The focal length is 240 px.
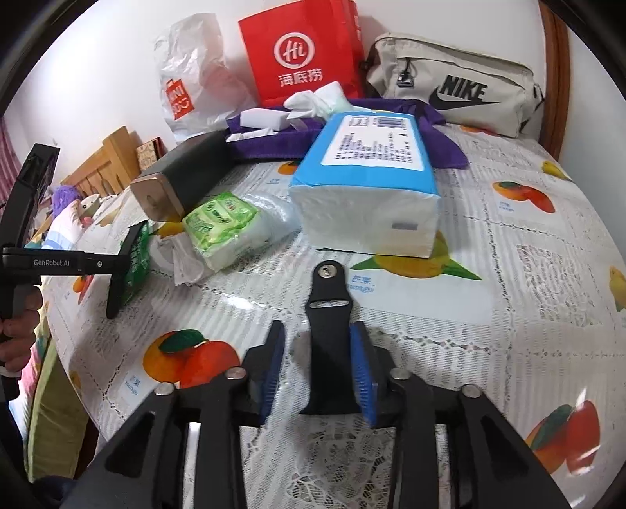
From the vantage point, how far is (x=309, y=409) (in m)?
0.105

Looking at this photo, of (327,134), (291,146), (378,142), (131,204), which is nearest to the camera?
(378,142)

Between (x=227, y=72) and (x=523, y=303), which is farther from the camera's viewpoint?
(x=227, y=72)

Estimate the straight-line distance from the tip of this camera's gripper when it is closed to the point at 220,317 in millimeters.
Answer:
68

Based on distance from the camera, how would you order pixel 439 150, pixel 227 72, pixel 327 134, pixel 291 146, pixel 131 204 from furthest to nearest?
pixel 227 72 → pixel 131 204 → pixel 291 146 → pixel 439 150 → pixel 327 134

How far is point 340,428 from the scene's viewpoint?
0.318 ft

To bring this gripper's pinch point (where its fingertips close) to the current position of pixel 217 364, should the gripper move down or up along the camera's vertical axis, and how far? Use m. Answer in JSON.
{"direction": "down", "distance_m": 0.022}

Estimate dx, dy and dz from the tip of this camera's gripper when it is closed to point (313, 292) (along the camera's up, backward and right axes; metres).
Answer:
(0.021, -0.015, -0.003)

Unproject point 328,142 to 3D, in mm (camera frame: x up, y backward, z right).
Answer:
(94, -167, 8)

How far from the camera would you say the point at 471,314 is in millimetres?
120

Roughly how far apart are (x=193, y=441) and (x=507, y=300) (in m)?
0.207

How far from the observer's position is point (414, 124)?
0.596 feet

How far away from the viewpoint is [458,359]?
0.106 metres

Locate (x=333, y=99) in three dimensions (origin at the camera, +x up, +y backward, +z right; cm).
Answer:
(21.3, -25.6, 2.0)

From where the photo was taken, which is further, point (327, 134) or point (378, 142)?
point (327, 134)

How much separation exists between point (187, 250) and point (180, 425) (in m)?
0.165

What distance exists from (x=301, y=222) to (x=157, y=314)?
0.441ft

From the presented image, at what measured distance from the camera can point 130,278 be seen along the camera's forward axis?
0.160 m

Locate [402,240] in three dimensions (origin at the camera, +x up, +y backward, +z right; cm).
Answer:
(1.6, -14.5, 5.3)

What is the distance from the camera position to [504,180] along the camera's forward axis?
0.206m

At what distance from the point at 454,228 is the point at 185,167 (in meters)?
0.277

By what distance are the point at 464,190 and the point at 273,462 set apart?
0.871 feet

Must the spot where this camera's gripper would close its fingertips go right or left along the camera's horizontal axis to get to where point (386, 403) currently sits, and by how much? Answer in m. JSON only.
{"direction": "right", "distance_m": 0.020}

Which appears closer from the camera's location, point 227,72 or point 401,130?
point 401,130

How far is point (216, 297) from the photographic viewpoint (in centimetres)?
16.0

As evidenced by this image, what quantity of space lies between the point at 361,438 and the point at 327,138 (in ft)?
0.658

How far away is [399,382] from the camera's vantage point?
0.069m
